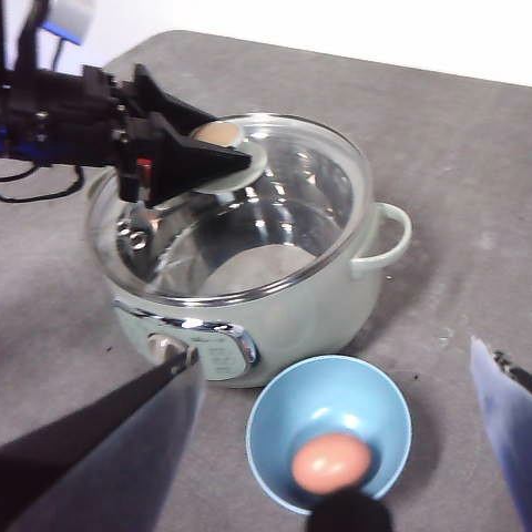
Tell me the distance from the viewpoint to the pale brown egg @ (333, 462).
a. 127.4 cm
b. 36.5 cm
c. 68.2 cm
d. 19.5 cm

b

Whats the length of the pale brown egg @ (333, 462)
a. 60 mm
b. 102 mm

a

